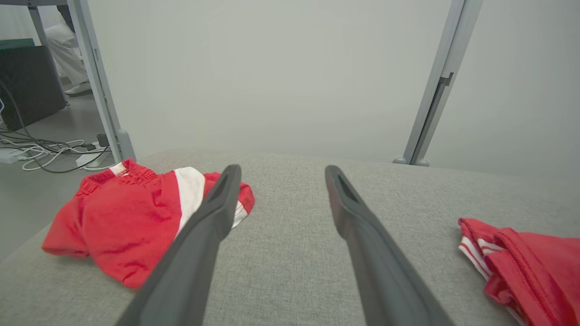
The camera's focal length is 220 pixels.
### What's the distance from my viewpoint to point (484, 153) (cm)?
65.4 cm

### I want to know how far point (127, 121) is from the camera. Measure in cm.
76.6 cm

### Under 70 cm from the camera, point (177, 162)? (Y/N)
Y

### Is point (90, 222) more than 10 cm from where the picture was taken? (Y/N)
Y

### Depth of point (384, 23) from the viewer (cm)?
53.4 cm

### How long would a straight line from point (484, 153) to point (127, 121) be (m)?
1.176 m

